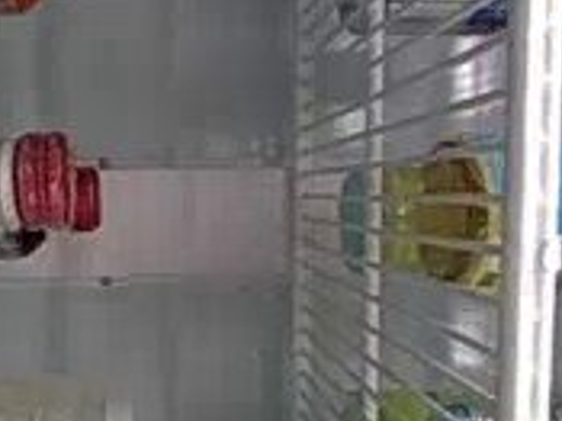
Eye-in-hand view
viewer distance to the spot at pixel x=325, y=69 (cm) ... 53.7
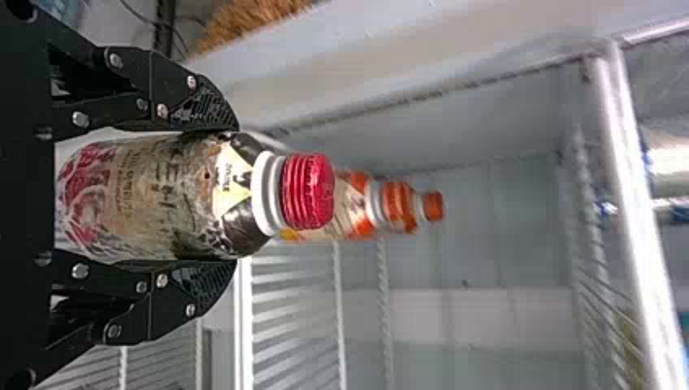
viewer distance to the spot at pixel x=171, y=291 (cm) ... 12.3
